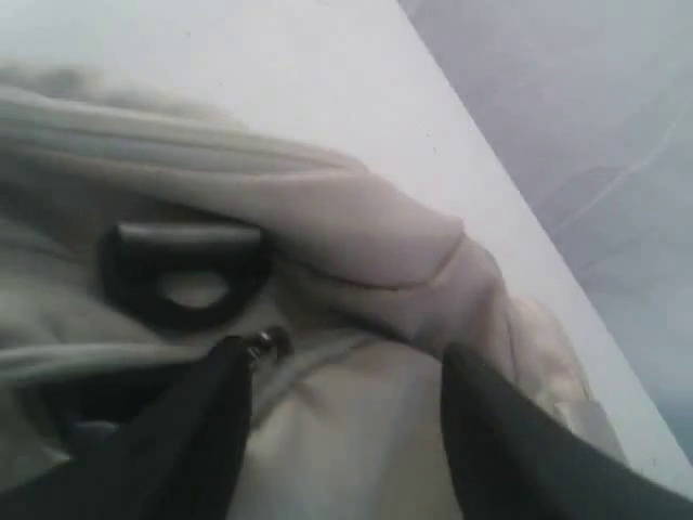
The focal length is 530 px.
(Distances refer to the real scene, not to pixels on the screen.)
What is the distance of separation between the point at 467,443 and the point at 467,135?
1.499 ft

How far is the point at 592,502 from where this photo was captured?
63 mm

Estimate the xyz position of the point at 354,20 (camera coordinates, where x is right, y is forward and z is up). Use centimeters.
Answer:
(1.0, 53.5, 21.7)

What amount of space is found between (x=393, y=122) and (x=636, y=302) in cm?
28.2

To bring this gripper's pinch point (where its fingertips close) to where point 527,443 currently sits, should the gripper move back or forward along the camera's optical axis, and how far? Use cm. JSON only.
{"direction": "back", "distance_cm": 4.2}

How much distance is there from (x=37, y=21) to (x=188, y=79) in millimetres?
100

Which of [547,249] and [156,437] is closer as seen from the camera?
[156,437]

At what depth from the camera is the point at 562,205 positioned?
0.552 m

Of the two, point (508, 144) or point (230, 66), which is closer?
point (230, 66)

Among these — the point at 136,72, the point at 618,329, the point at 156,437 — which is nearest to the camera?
the point at 156,437

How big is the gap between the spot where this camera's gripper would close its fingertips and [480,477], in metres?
0.037

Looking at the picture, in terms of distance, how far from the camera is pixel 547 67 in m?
0.543

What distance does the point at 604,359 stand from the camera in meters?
0.441

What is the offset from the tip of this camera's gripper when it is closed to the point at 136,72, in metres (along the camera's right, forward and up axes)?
(-0.143, 0.250, 0.146)

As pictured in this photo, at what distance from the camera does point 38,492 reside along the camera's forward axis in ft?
0.207

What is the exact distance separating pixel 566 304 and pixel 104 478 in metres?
0.448

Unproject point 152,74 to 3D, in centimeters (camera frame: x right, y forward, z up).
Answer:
(-13.5, 37.5, 11.4)

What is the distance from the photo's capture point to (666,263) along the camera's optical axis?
478 millimetres

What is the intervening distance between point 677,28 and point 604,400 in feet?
1.009

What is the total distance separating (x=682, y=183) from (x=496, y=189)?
15.2 cm

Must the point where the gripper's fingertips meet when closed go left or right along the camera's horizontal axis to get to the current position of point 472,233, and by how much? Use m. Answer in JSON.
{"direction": "right", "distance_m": 0.108}

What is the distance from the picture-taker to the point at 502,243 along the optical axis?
1.519 ft

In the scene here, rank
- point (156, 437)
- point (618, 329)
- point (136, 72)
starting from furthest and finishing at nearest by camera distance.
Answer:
point (618, 329) > point (136, 72) > point (156, 437)

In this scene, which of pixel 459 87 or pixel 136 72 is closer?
pixel 136 72

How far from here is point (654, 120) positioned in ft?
1.542

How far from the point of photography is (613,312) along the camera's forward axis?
0.523m

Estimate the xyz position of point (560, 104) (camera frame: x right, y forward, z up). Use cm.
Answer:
(21.5, 53.8, 13.3)
